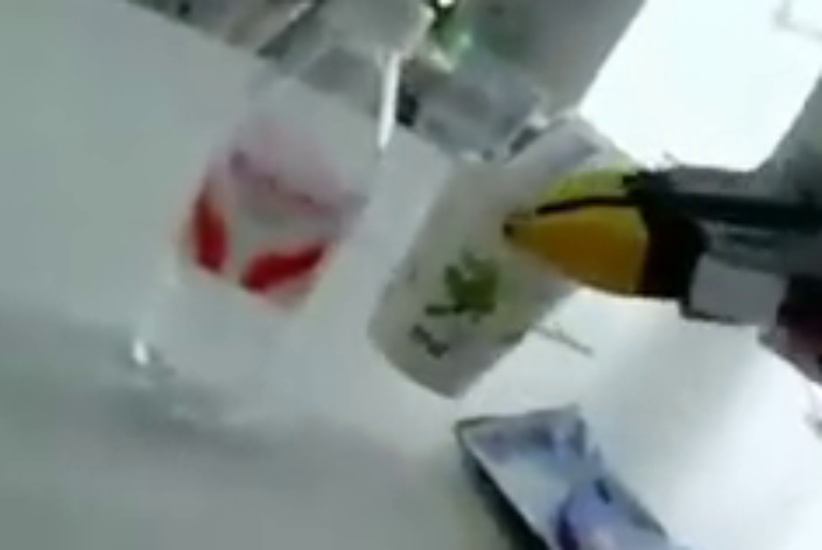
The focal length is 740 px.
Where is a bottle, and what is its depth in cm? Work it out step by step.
Pixel: (285, 194)
Endpoints: (215, 159), (346, 233)
Size in pixels = sqrt((346 - 215)**2 + (233 - 159)**2) = 150 px
Real size ~ 5.1 cm
Depth = focal length * real size / size in pixels = 740 * 5.1 / 150 = 25.2 cm
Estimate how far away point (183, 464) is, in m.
0.268
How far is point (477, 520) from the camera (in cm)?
33.8
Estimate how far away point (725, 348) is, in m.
1.129
